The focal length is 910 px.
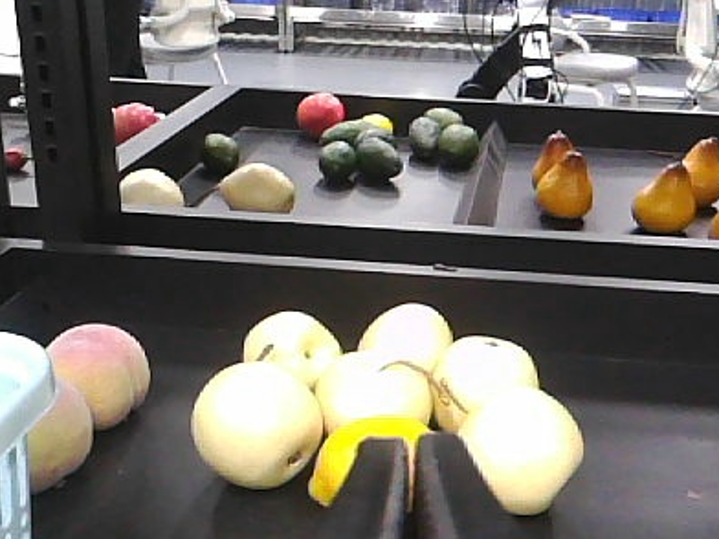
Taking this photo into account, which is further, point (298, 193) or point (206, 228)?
point (298, 193)

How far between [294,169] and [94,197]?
507 mm

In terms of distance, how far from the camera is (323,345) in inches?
27.06

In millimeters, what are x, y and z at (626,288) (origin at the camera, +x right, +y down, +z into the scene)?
(231, 17, 780)

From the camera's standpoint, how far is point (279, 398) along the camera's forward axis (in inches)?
23.04

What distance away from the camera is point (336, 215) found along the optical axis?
116.1cm

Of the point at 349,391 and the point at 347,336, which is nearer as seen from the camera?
the point at 349,391

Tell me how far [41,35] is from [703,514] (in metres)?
0.651

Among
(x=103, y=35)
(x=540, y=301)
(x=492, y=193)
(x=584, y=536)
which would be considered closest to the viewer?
(x=584, y=536)

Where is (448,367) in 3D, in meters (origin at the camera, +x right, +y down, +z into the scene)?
(0.063, 0.071, 0.649)

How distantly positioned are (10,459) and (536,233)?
587mm

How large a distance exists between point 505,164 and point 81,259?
77.9 cm

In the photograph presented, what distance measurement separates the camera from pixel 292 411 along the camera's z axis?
0.585m

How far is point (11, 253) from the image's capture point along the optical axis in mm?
838

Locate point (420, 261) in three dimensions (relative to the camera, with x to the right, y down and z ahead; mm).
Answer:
(61, -8, 906)

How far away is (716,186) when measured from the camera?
47.17 inches

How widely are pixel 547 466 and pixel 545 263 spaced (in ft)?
1.210

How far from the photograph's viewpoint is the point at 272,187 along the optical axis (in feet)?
3.519

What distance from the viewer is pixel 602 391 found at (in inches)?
29.30

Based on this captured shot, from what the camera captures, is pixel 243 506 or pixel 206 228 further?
pixel 206 228

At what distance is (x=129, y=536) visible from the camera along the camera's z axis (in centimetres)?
56.0

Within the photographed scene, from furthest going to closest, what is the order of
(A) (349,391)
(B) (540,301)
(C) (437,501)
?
(B) (540,301) > (A) (349,391) > (C) (437,501)

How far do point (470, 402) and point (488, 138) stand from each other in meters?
0.826
